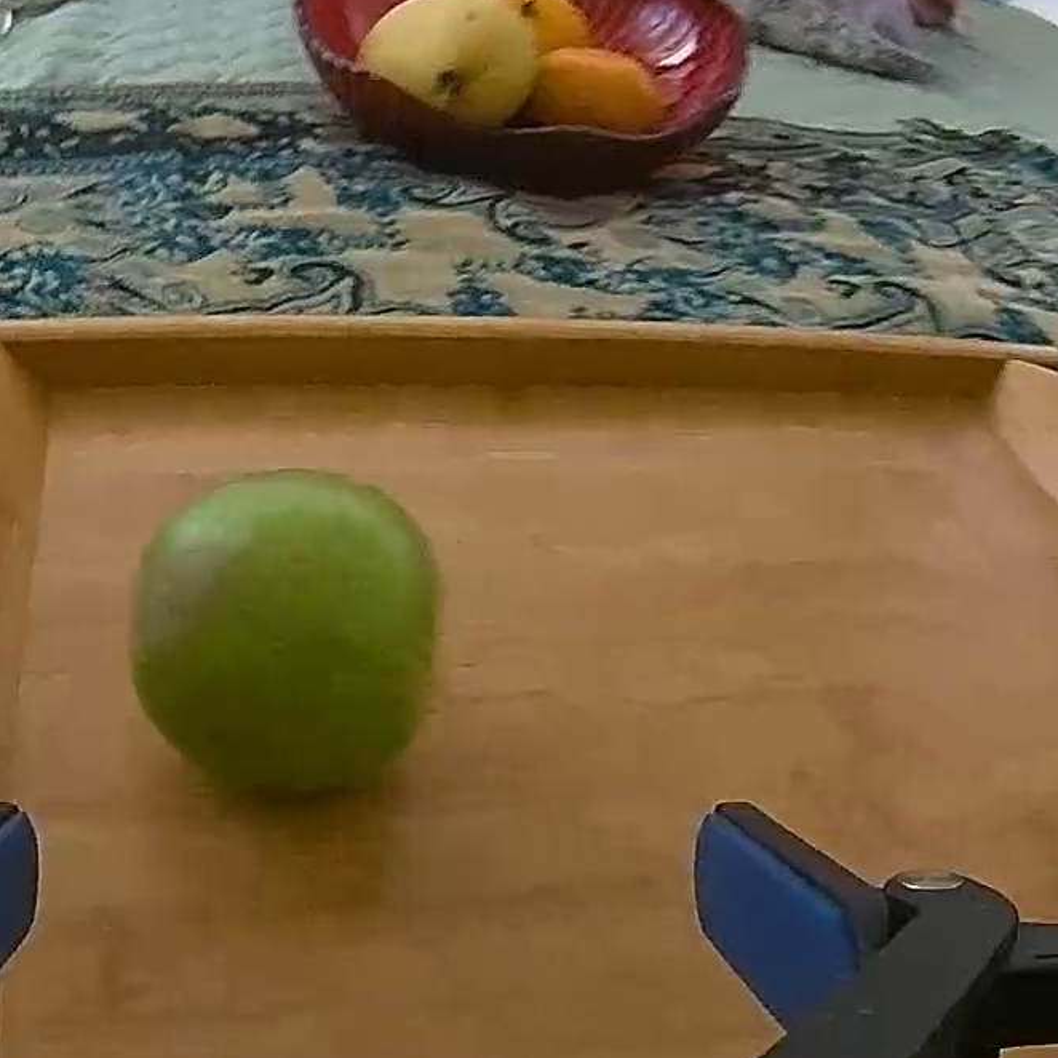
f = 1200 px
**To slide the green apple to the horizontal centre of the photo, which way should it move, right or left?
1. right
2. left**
1

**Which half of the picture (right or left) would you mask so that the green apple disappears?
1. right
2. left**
2

